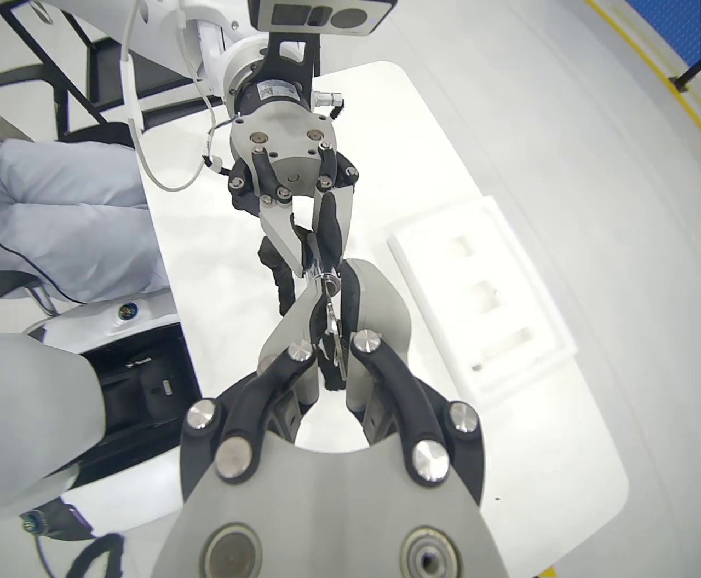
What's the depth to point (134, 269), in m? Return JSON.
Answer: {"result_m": 0.565}
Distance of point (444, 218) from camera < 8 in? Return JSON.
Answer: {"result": false}
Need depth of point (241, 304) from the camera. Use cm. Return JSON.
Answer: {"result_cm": 43.9}
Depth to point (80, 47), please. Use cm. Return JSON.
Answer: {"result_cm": 132.7}
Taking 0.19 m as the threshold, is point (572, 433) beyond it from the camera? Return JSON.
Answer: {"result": true}
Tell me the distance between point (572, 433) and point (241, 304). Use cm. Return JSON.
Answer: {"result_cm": 61.6}
